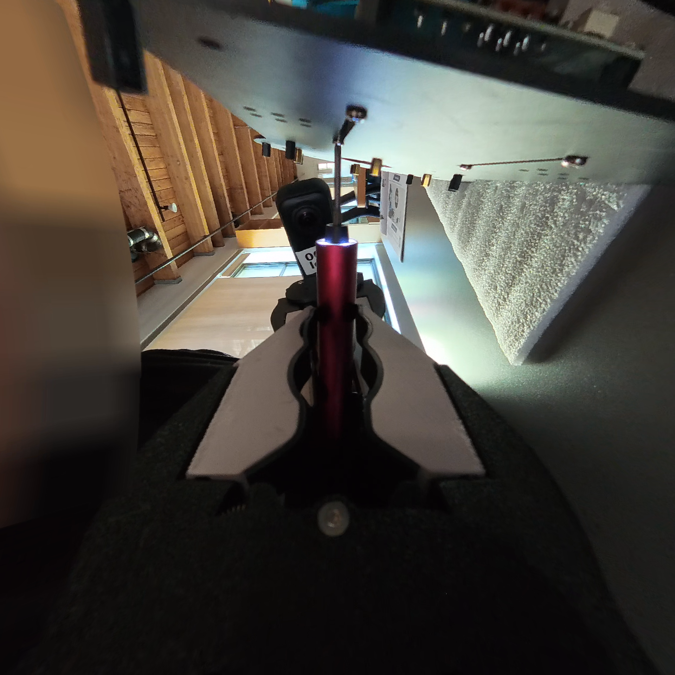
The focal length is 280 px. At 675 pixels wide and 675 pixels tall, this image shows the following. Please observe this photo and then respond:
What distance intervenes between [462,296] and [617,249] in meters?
0.142

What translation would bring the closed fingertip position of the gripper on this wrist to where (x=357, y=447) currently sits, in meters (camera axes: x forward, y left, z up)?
(0.031, -0.013, -0.086)

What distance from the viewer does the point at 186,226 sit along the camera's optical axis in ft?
15.244

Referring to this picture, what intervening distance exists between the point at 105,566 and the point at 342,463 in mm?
146

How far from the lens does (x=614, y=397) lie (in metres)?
0.104

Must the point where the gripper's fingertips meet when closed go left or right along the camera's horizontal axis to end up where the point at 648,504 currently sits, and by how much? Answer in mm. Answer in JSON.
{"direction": "right", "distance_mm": 102}

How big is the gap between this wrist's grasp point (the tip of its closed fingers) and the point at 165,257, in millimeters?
4357

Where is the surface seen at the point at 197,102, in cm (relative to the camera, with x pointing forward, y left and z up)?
(452.1, 224.2, 375.7)

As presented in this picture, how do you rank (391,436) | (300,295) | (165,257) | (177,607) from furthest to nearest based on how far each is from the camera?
(165,257) → (300,295) → (391,436) → (177,607)

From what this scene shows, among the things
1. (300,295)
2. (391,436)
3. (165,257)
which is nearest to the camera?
(391,436)

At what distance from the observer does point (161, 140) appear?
4008 mm

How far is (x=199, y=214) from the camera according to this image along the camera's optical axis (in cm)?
456.0

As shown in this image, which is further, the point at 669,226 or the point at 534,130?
the point at 669,226

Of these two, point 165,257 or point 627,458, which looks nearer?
point 627,458

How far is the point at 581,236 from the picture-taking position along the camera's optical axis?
0.114 m

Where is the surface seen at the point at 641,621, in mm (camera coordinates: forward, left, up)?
(95, -102, -95)

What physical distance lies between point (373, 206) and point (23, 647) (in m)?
3.116

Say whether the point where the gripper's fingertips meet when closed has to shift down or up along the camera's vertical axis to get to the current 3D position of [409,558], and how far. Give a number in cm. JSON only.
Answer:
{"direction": "down", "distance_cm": 5.1}

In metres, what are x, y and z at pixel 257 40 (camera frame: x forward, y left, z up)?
(0.042, 0.012, 0.044)

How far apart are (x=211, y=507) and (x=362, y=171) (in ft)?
3.944

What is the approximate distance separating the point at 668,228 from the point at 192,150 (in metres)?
5.800

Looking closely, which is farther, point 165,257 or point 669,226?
point 165,257

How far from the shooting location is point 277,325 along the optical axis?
23.1 centimetres

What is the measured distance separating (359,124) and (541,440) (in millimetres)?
163

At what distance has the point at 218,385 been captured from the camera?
0.086 m

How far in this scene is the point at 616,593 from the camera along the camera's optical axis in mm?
104

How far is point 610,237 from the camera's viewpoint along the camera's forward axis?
0.103 meters
